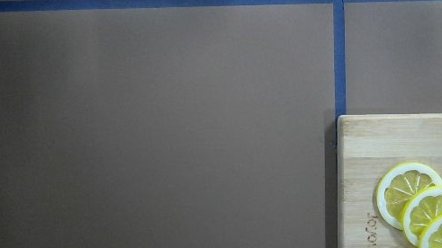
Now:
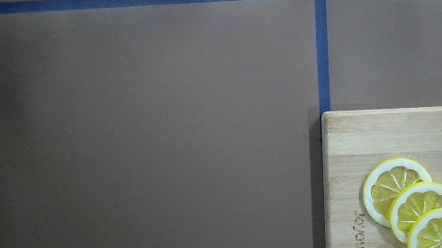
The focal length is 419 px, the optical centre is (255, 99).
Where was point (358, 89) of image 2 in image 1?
[373, 94]
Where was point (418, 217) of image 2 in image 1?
[429, 221]
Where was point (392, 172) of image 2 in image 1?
[405, 176]
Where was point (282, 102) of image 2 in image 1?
[299, 105]
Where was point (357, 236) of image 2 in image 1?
[370, 238]
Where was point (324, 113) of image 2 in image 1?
[340, 116]
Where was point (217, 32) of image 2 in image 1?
[238, 35]
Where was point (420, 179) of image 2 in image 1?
[433, 183]
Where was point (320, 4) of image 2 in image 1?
[339, 10]
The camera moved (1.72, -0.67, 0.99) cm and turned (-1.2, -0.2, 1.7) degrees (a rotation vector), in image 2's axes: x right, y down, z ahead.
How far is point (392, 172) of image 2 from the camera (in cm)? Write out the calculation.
Same point in image 1: (405, 176)
Lens distortion: small
Corrected for the turn = (405, 176) rotated by (1.2, 0.2, -1.7) degrees = (408, 163)
Parallax in x = 408 − 392 = 16 px
Pixels from centre = 408 − 255 = 153 px
Depth = (focal length × move right − pixels from centre × move ahead) ÷ parallax = (419 × 1.72 − 153 × 0.99) ÷ 16 = (720.68 − 151.47) ÷ 16 = 569.21 ÷ 16 = 35.6 cm
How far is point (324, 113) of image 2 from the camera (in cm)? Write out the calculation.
Same point in image 1: (340, 116)
Lens distortion: small
Corrected for the turn = (340, 116) rotated by (1.2, 0.2, -1.7) degrees = (342, 105)
Parallax in x = 342 − 324 = 18 px
Pixels from centre = 342 − 255 = 87 px
Depth = (focal length × move right − pixels from centre × move ahead) ÷ parallax = (419 × 1.72 − 87 × 0.99) ÷ 18 = (720.68 − 86.13) ÷ 18 = 634.55 ÷ 18 = 35.3 cm
